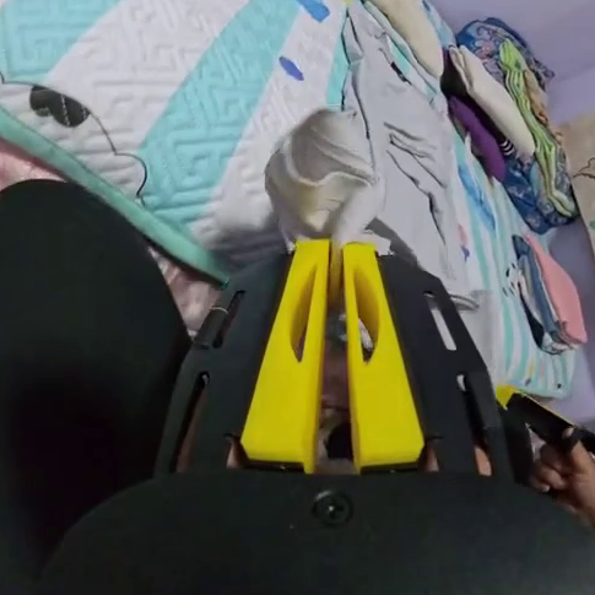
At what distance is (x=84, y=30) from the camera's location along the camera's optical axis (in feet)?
0.578

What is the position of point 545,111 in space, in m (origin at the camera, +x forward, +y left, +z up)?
(1.220, -1.196, 0.874)

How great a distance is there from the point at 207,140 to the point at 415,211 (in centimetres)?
33.3

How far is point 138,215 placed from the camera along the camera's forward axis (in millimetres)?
243

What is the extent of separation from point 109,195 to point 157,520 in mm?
239

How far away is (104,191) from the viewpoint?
0.227 meters

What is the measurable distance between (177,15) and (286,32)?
174 millimetres

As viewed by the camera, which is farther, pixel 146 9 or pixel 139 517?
pixel 146 9

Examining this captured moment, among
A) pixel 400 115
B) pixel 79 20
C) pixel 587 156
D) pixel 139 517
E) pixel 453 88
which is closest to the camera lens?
pixel 139 517

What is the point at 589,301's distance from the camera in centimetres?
111.0

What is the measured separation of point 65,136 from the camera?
0.195 meters

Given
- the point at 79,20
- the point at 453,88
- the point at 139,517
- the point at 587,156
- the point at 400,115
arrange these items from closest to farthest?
the point at 139,517, the point at 79,20, the point at 400,115, the point at 453,88, the point at 587,156

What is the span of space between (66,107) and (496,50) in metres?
1.789

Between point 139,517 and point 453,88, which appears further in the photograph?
point 453,88

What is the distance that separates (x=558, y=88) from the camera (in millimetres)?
1387

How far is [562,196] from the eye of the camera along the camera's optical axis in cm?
117.7

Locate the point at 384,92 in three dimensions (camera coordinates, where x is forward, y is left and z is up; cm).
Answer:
(50.9, -14.5, 35.0)

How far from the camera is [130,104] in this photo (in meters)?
0.212

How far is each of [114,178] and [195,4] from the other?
0.195m

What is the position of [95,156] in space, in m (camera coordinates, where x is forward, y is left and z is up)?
(0.211, 0.148, 0.093)

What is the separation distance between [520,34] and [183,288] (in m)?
2.129

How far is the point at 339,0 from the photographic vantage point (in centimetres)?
49.7

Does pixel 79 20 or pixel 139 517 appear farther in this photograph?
pixel 79 20
